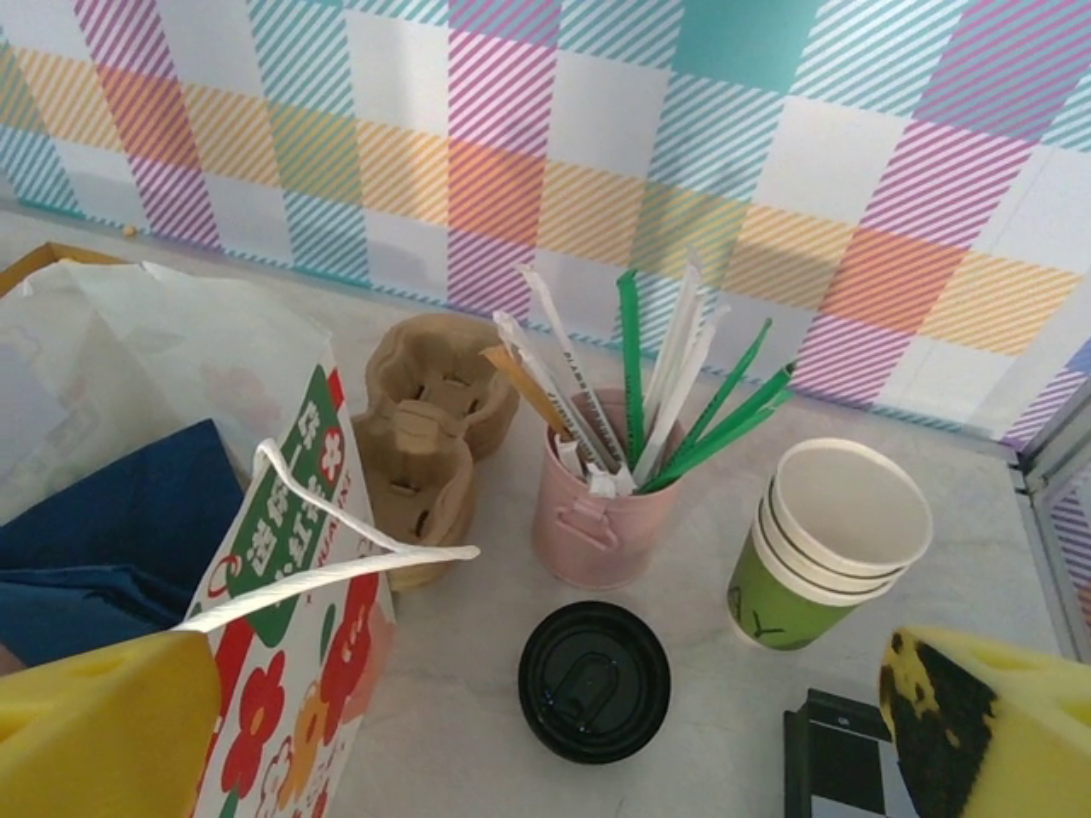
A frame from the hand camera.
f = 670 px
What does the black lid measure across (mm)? 88 millimetres
